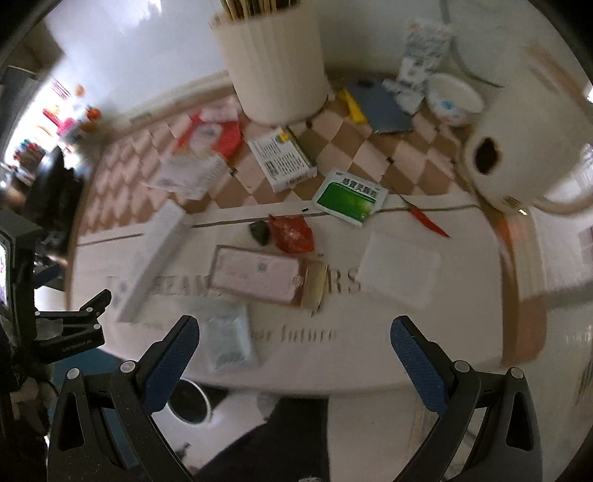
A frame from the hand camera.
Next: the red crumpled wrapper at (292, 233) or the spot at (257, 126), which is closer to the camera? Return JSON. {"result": "red crumpled wrapper at (292, 233)"}
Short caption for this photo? Robot gripper over a cluttered table
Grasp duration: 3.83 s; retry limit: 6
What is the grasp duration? 3.83 s
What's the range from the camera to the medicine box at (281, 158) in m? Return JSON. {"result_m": 0.308}
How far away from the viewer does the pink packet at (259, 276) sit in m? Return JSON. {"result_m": 0.271}
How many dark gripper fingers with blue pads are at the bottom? Two
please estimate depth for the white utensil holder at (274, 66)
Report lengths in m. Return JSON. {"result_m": 0.239}
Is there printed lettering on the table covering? Yes, there is
